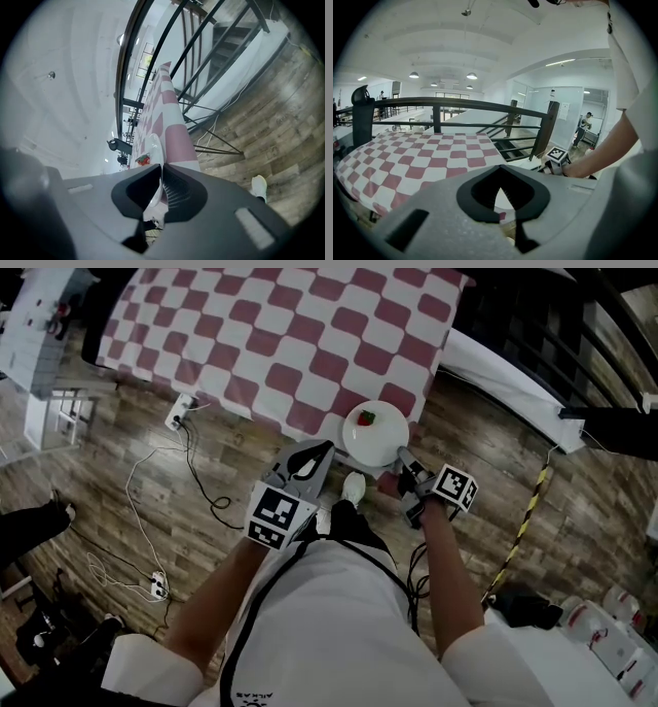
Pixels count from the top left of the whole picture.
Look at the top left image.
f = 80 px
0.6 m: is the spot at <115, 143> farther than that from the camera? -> yes
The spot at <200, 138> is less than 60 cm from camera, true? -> no
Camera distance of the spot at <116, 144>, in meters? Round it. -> The spot at <116, 144> sits about 1.33 m away.
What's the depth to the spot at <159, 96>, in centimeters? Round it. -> Roughly 26 cm from the viewpoint.
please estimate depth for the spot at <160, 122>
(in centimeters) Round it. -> That's 20 cm.
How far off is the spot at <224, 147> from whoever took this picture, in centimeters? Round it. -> Roughly 67 cm from the viewpoint.
